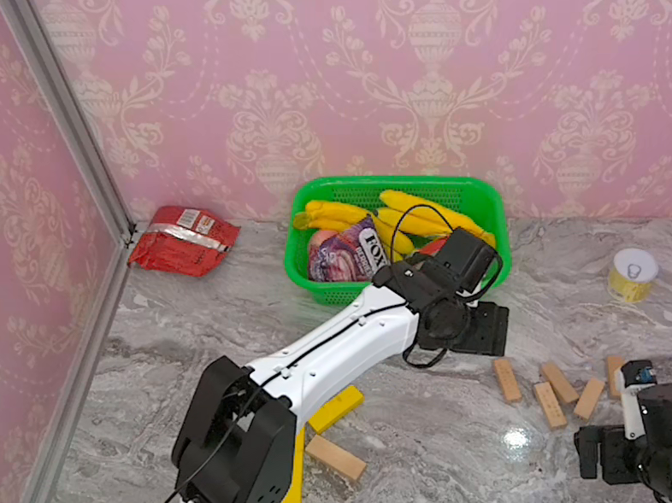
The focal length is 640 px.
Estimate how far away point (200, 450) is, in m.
0.540
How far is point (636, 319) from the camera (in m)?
1.090
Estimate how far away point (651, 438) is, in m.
0.683
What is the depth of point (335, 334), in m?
0.587
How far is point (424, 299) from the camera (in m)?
0.644
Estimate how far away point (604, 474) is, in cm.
77.0
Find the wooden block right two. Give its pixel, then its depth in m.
(562, 388), 0.995 m
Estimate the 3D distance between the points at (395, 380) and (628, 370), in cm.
37.3
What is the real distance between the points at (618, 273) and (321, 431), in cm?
56.7
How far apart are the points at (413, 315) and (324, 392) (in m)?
0.120
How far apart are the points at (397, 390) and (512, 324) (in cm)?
23.6
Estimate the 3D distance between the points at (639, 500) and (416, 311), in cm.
49.9
